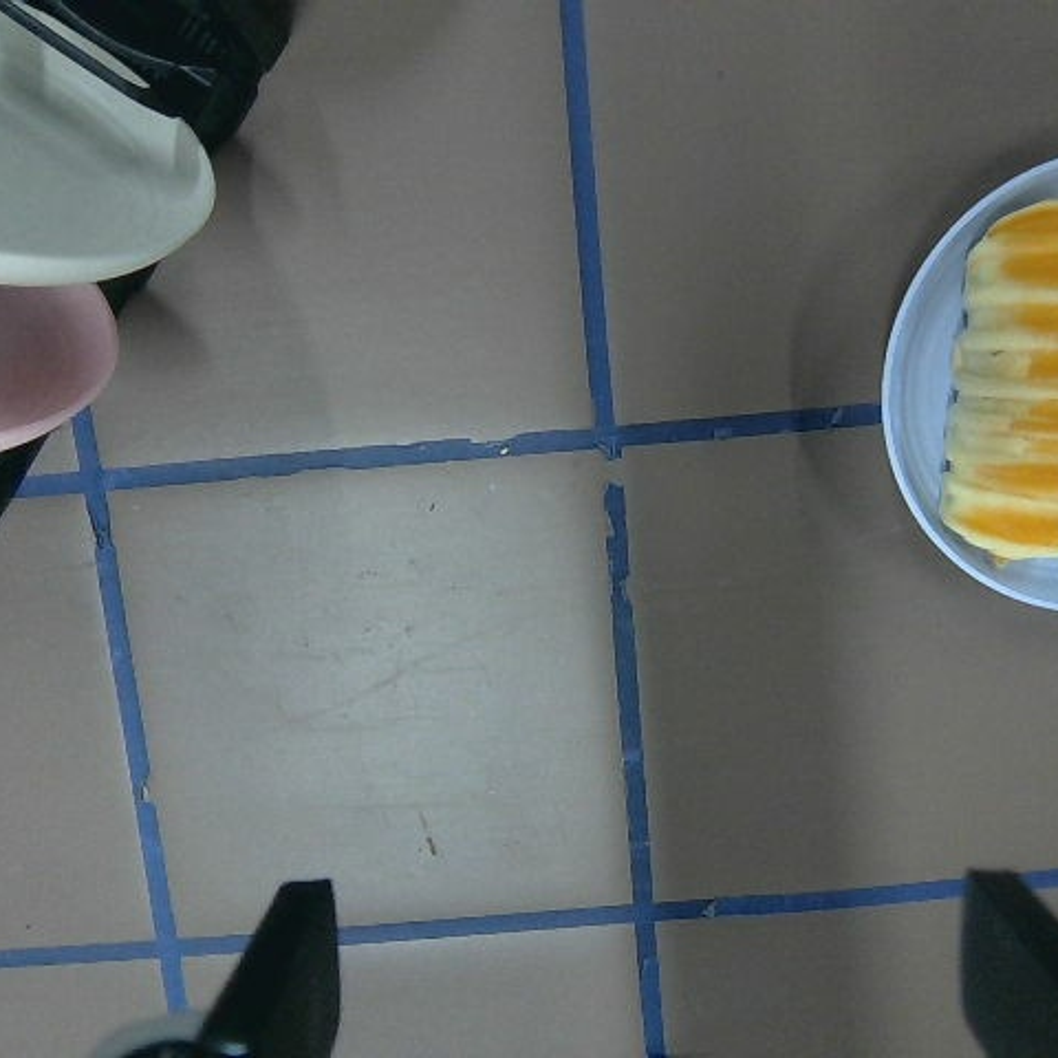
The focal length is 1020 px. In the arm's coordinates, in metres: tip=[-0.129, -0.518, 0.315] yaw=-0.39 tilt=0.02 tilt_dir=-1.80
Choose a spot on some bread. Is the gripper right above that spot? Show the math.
Bread: pixel (1037, 351)
Where the gripper would land: (590, 564)
Offset right in the picture ≈ 0.184 m
Offset up in the picture ≈ 0.093 m
Picture right, in the arm's axes = (cos(yaw), sin(yaw)) = (cos(-0.39), sin(-0.39)) = (0.925, -0.380)
Picture up, in the arm's axes = (-sin(yaw), cos(yaw)) = (0.380, 0.925)
Move = offset right × picture right + offset up × picture up = 0.184 × (0.925, -0.380) + 0.093 × (0.380, 0.925) = (0.206, 0.016) m
New position = tip + move = (-0.129, -0.518) + (0.206, 0.016) = (0.077, -0.502) m
Distance to move = √(0.206² + 0.016²) = 0.207 m
Lined up (within 0.02 m)? 0.207 ≥ 0.02, so no
